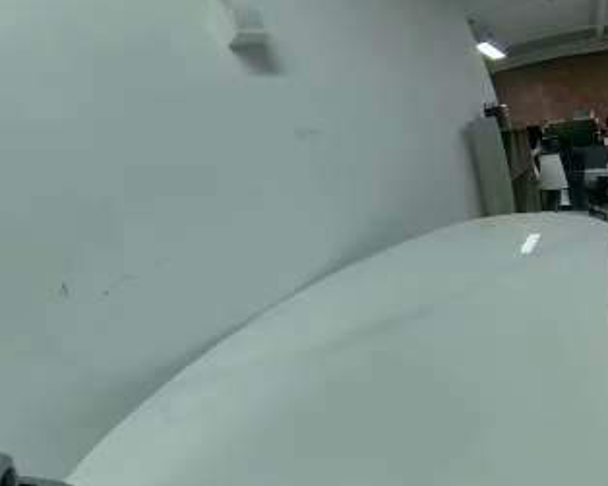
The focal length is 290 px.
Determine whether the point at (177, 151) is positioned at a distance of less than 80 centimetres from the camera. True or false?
True.
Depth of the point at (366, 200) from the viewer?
Around 82.5 centimetres.
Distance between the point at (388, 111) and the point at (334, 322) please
Around 76.1 centimetres.
